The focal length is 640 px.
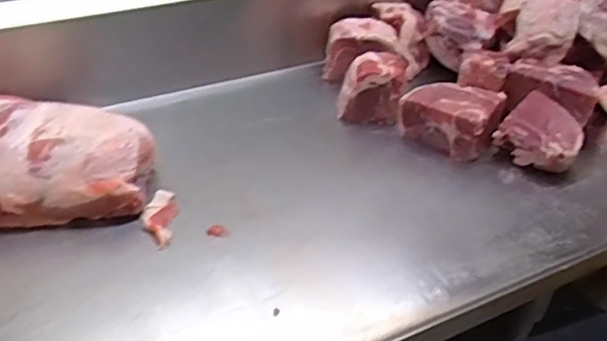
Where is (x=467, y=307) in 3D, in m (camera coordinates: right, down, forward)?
(0.208, 0.173, 0.812)

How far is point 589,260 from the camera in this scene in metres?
0.919

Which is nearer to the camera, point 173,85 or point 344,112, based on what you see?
point 344,112

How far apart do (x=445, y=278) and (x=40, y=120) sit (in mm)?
592

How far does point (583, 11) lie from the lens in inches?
48.83

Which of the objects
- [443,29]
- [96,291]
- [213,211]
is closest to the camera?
[96,291]

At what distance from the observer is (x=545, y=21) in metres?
1.204

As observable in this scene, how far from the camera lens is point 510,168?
3.491ft

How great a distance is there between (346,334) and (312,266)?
0.122m

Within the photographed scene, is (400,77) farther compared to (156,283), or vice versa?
(400,77)

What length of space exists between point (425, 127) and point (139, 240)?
51.4 cm

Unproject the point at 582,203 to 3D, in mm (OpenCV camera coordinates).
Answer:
(435, 51, 1004)

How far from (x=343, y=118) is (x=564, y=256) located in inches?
17.18

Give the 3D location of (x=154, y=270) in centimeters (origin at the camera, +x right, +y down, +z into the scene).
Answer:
(-19.3, 13.0, 83.5)

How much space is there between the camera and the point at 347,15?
1300mm

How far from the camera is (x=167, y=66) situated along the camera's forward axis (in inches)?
49.38

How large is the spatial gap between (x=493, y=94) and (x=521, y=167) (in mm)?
137

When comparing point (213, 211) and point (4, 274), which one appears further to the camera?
point (213, 211)

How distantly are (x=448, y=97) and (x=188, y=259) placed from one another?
522 millimetres

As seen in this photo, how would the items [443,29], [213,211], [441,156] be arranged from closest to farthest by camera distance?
1. [213,211]
2. [441,156]
3. [443,29]

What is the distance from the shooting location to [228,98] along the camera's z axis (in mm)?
1178

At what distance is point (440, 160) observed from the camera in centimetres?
107.3

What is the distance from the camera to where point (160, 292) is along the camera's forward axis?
2.644 feet
